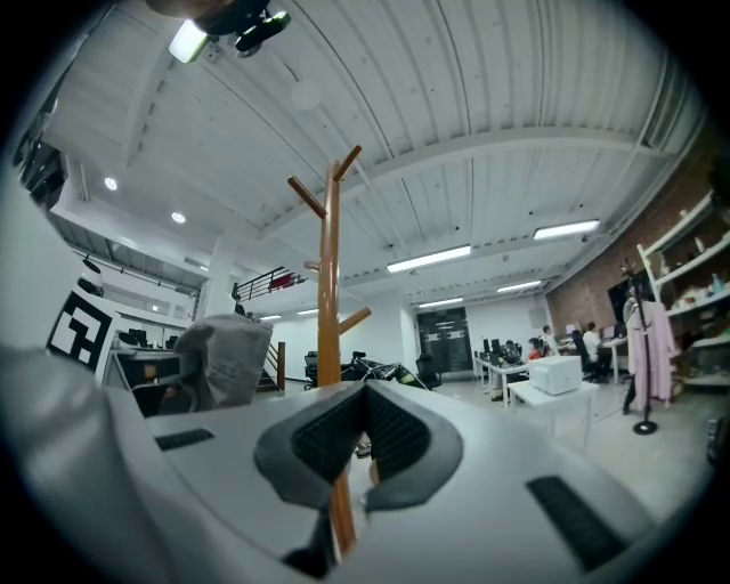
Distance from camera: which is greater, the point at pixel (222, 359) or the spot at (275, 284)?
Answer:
spot at (275, 284)
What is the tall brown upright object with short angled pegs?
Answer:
It is a wooden coat rack.
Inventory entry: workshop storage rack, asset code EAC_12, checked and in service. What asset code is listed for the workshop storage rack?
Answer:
EAC_12
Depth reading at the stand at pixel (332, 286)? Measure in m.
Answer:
0.25
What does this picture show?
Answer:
It is a fisheye view past a grey and black gripper into a white-ceilinged workspace, with a wooden coat rack in front and people at desks in the background.
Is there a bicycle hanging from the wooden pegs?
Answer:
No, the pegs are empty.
